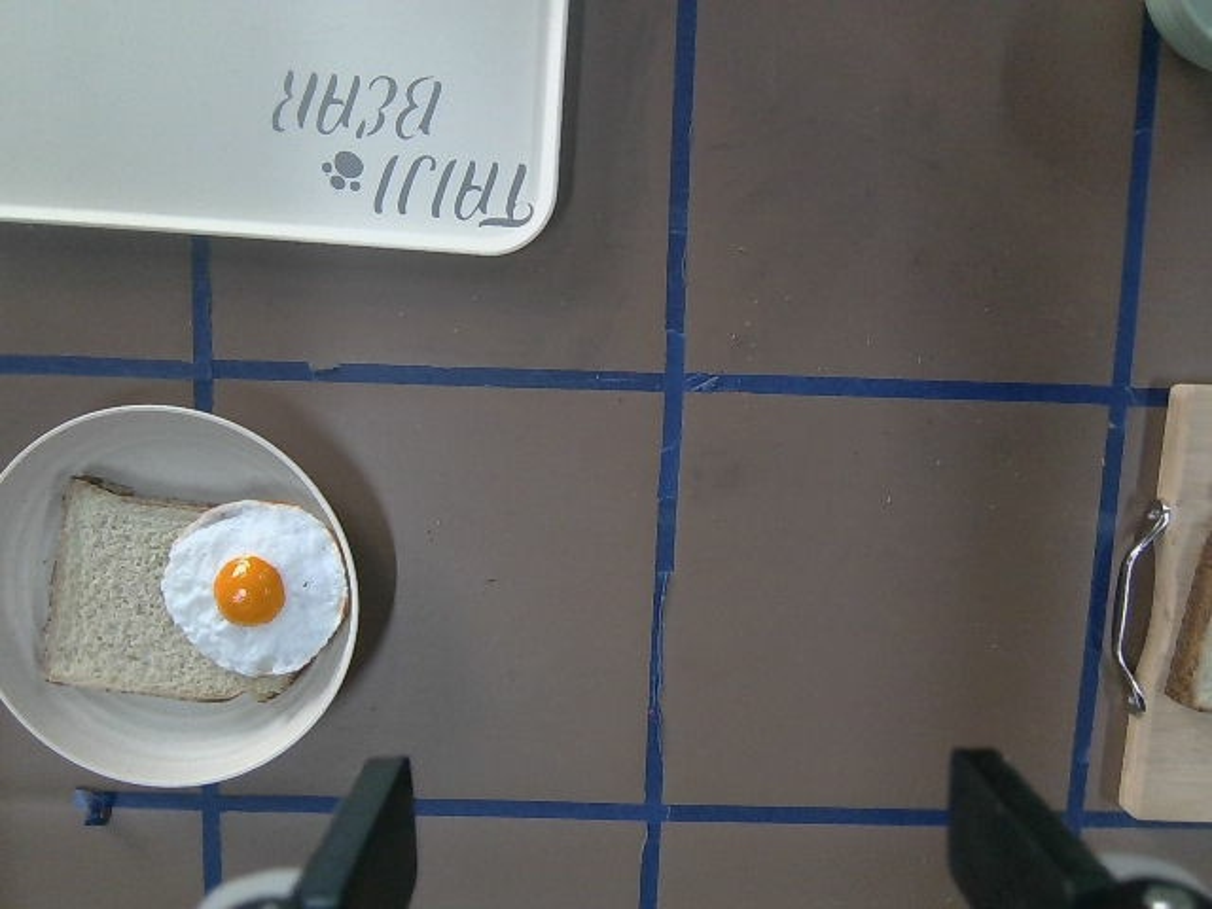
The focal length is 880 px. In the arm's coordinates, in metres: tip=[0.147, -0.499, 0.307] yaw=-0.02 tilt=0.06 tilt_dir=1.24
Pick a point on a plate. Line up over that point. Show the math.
Plate: at (175, 453)
Going straight down, the gripper lands at: (624, 529)
Gap right in the image ≈ -0.231 m
Gap up in the image ≈ 0.046 m
Image right, in the arm's axes = (cos(yaw), sin(yaw)) = (cos(-0.02), sin(-0.02)) = (1.000, -0.020)
Image up, in the arm's axes = (-sin(yaw), cos(yaw)) = (0.020, 1.000)
Move = gap right × image right + gap up × image up = -0.231 × (1.000, -0.020) + 0.046 × (0.020, 1.000) = (-0.230, 0.051) m
Target = tip + move = (0.147, -0.499) + (-0.230, 0.051) = (-0.083, -0.448) m
Distance to move = √((-0.230)² + 0.051²) = 0.236 m
Lined up before moving (within 0.02 m)? 0.236 ≥ 0.02, so no
